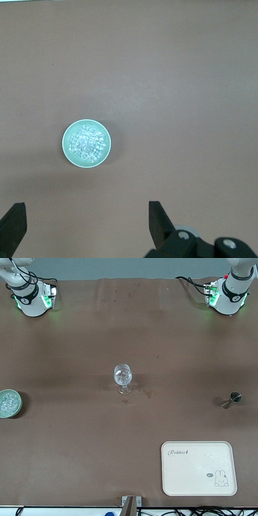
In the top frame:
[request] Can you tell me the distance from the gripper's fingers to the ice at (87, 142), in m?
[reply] 0.440
